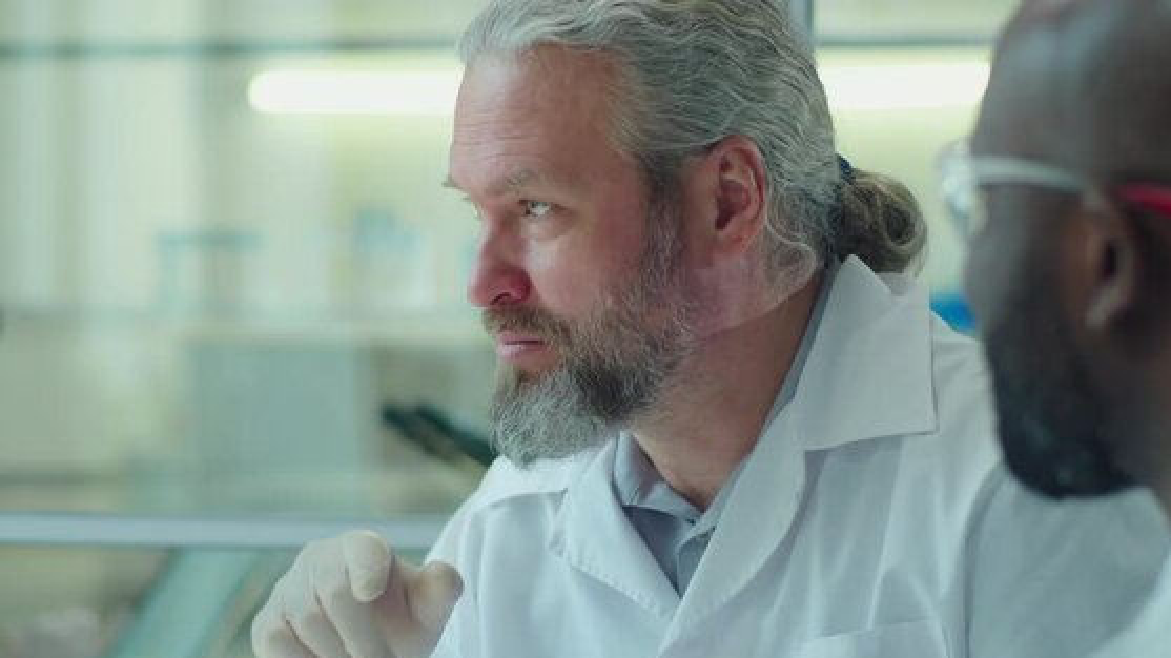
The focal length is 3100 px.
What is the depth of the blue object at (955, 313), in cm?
240.9
